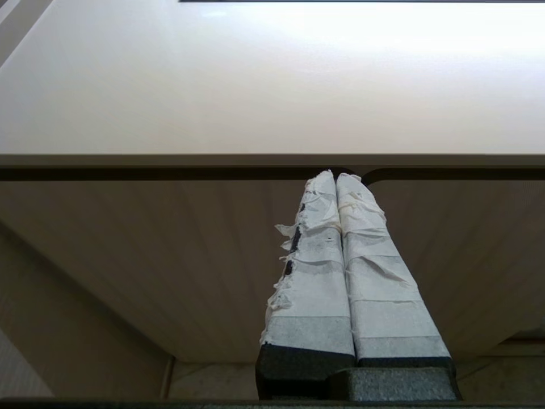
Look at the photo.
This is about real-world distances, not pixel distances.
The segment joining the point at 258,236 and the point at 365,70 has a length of 22 cm.
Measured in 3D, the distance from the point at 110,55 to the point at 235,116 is 17 cm.
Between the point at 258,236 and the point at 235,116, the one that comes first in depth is the point at 235,116.
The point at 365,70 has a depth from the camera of 38 cm.
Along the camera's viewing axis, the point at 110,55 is 42 cm out.
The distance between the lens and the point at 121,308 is 70 cm.
